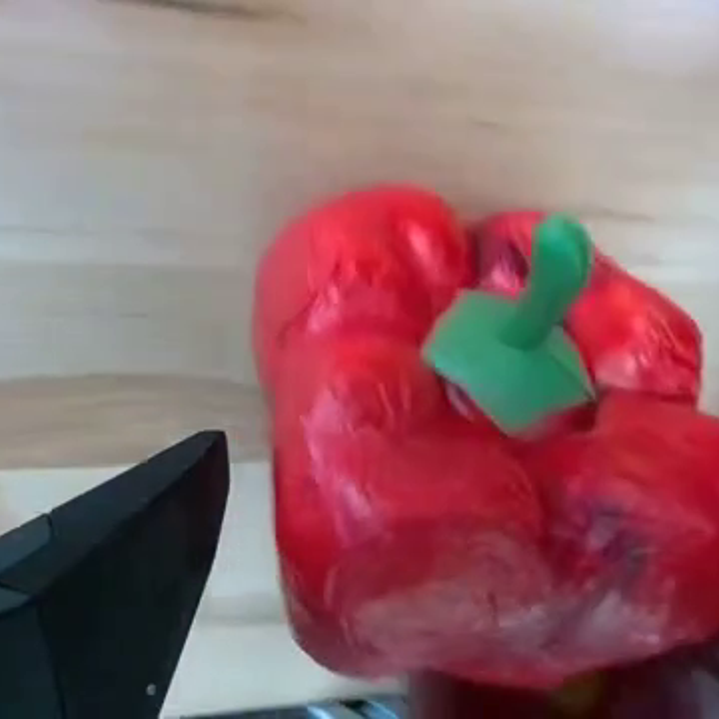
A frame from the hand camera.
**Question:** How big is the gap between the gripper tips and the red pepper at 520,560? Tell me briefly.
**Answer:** 4.0 cm in a straight line.

